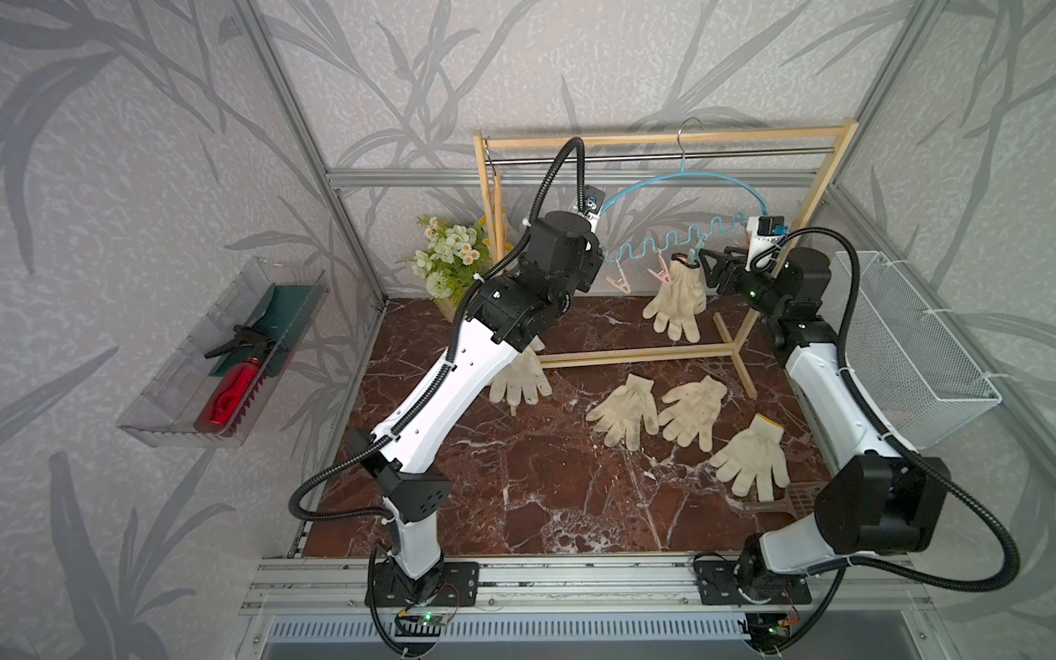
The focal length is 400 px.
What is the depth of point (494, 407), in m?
0.992
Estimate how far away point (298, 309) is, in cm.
70.1
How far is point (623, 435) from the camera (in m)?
0.943
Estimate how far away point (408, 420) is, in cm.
43.4
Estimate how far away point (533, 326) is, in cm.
46.6
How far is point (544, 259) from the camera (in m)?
0.461
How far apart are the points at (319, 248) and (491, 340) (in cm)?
75.3
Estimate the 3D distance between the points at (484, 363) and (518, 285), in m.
0.101
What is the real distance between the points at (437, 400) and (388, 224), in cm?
79.6
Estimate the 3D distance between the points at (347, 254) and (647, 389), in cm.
87.3
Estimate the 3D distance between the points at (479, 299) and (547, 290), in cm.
8.0
